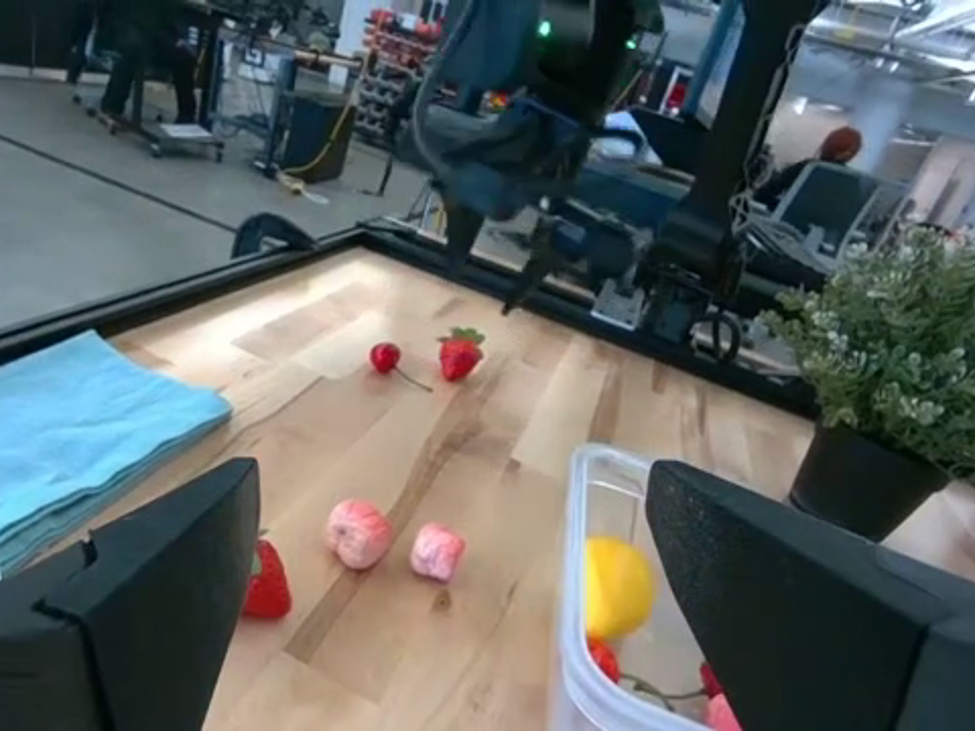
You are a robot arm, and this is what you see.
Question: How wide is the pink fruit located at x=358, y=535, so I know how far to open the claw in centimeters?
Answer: approx. 3.3 centimetres

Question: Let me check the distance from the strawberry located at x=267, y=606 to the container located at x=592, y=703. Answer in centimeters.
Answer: approx. 13.5 centimetres

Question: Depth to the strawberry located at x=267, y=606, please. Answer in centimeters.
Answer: approx. 27.8 centimetres

